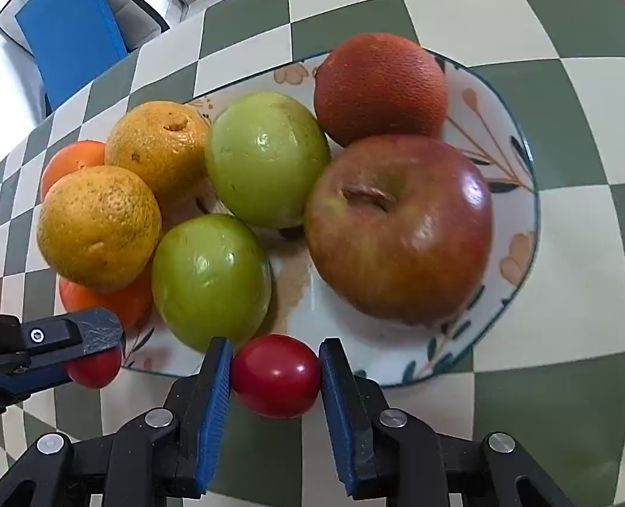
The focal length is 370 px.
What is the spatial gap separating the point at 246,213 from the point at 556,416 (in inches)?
6.23

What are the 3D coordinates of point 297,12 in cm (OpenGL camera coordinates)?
(-0.6, 16.7, -21.3)

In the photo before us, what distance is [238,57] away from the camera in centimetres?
22.5

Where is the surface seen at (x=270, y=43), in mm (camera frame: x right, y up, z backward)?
(-25, 142, -216)

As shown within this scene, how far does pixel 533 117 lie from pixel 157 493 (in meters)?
0.198

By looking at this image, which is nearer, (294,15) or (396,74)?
(396,74)

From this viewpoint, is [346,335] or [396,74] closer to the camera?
[396,74]

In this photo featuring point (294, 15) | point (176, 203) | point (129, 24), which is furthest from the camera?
point (129, 24)

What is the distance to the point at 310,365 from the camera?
0.357 feet

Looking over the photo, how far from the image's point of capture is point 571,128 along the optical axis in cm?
13.6

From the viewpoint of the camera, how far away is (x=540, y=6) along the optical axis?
0.148 m

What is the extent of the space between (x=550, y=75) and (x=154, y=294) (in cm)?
22.0

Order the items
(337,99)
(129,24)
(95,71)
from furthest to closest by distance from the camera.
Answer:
(129,24)
(95,71)
(337,99)

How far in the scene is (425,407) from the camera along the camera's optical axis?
0.141 metres

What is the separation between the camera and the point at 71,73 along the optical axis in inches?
27.31

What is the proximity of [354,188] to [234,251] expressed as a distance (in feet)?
0.185

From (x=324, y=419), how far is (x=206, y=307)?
0.250 ft

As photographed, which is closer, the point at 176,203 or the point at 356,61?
the point at 356,61

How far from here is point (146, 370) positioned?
167mm

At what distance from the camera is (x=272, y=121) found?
132mm

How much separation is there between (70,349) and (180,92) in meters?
0.203

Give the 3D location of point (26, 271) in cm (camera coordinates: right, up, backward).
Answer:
(-29.3, -1.8, -29.2)

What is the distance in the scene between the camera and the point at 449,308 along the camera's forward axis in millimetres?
101
